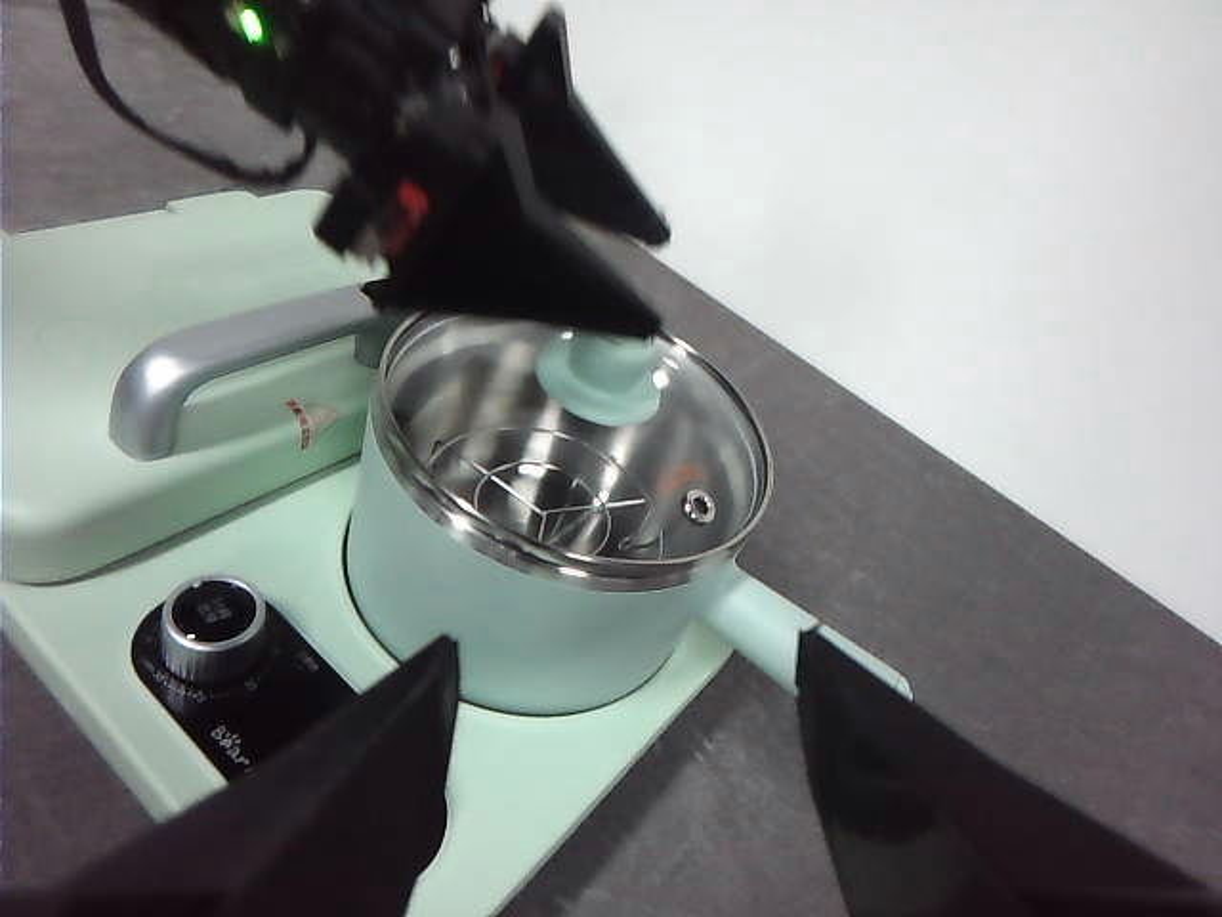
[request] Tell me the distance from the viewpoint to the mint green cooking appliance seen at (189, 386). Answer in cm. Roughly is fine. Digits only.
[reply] 31
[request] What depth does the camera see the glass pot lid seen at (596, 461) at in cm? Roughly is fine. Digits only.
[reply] 39
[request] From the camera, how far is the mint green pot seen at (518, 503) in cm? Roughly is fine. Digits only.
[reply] 38
